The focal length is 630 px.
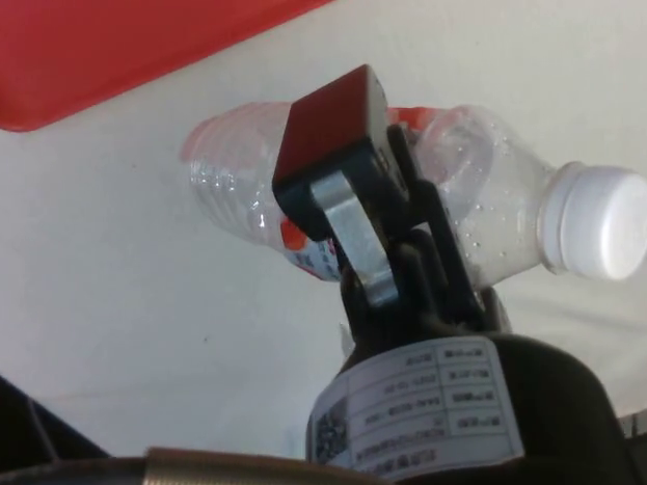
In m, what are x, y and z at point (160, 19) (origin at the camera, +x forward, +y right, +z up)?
(0.452, -0.115, 0.157)

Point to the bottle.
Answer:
[450, 204]

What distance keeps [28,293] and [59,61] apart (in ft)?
0.847

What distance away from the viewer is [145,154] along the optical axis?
530 millimetres

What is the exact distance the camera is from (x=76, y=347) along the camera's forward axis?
68.6 cm

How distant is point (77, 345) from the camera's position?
68.3 centimetres

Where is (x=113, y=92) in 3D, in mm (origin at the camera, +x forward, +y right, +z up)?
(479, -157, 112)

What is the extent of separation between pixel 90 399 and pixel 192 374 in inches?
4.91

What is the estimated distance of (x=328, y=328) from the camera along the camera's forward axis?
2.358 ft

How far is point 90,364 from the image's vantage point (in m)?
0.708

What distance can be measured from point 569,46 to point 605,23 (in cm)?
3.0

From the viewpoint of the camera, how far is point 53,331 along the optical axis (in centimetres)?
66.3

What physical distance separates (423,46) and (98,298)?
0.396 meters

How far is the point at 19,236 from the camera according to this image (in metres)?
0.572

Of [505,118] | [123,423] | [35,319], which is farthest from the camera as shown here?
[123,423]

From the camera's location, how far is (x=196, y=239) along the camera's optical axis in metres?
0.601

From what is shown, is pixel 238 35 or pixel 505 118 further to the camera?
pixel 505 118

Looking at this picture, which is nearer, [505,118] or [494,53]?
[494,53]
